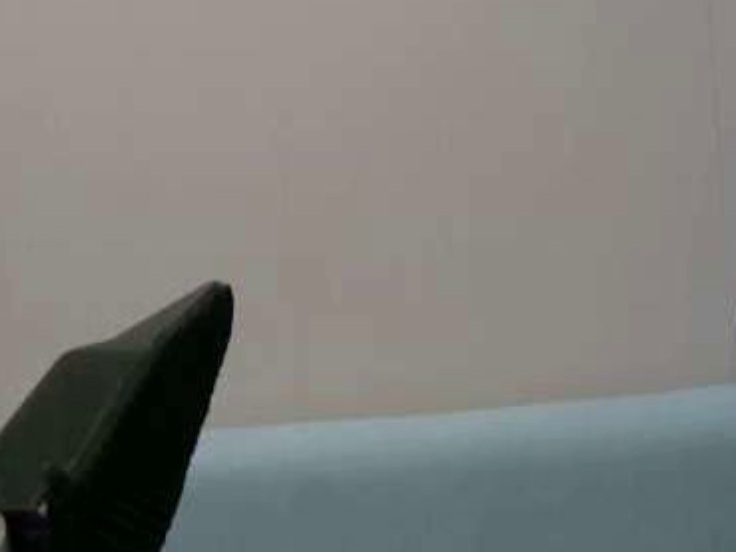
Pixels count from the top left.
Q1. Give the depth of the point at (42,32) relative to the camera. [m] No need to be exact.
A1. 1.04 m.

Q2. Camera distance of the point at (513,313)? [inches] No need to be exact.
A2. 33 in.

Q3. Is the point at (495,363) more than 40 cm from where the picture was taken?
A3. Yes.

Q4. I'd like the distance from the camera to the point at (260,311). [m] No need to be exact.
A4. 0.95 m.

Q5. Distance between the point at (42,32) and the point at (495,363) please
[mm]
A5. 776 mm.

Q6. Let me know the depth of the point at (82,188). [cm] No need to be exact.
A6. 103 cm.

